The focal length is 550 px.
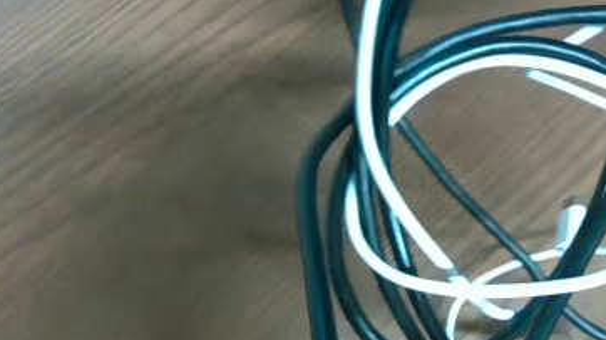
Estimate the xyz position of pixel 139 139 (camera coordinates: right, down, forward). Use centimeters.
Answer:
(-8.8, -1.6, 30.5)

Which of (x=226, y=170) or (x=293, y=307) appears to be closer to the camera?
(x=293, y=307)

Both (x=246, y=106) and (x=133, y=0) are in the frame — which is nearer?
(x=246, y=106)

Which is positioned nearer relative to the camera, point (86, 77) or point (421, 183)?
point (421, 183)

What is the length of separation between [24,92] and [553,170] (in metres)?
0.294

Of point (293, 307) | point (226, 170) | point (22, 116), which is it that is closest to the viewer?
point (293, 307)

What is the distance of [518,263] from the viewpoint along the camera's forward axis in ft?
0.837

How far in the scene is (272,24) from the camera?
32.1 centimetres

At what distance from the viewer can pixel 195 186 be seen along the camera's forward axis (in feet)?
0.955

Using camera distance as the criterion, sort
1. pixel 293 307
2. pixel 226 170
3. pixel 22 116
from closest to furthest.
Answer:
pixel 293 307 → pixel 226 170 → pixel 22 116

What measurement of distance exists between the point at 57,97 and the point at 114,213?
0.080 meters

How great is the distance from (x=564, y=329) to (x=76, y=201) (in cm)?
25.6

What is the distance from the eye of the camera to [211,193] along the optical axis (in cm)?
28.9

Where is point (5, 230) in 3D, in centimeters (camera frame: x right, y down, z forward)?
(-15.6, 3.2, 29.4)

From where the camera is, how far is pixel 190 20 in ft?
1.077

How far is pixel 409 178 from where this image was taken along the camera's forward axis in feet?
0.917

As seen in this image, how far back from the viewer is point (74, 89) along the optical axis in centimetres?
32.0

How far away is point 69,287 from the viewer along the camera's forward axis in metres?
0.280

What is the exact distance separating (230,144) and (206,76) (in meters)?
0.045

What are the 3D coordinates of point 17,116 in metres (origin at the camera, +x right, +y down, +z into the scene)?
(-0.159, -0.029, 0.319)

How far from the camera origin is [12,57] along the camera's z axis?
1.092 ft

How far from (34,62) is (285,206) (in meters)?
0.173

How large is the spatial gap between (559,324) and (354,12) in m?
0.201
